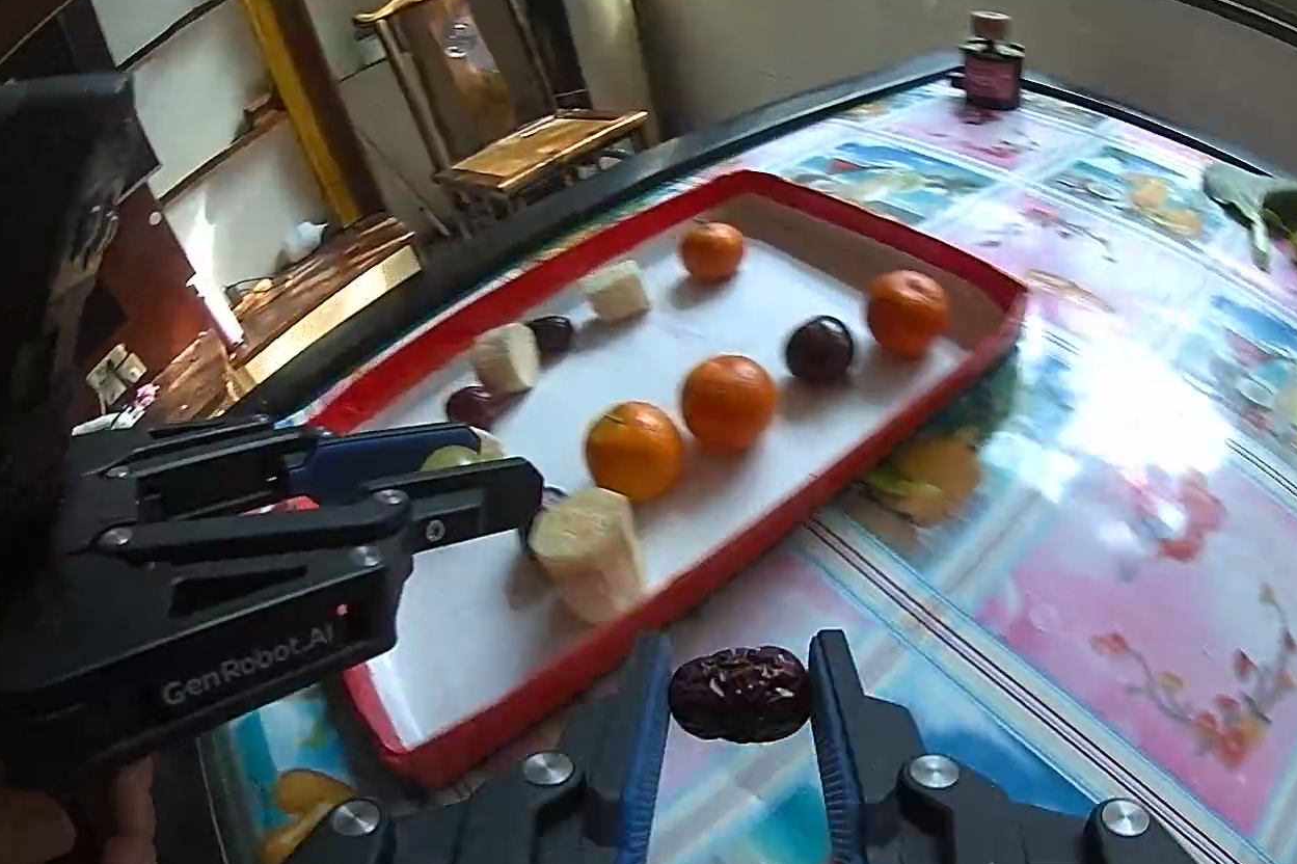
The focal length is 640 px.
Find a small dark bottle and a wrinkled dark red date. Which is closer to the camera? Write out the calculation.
Small dark bottle: pixel (993, 73), depth ≈ 44.2 cm
Wrinkled dark red date: pixel (740, 693), depth ≈ 11.2 cm
Compare the depths: 11.2 < 44.2
Closer to the camera: wrinkled dark red date
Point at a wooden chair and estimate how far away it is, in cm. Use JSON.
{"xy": [525, 140], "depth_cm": 140.1}
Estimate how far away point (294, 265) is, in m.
1.607
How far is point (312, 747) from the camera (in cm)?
18.6
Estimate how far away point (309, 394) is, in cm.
34.1
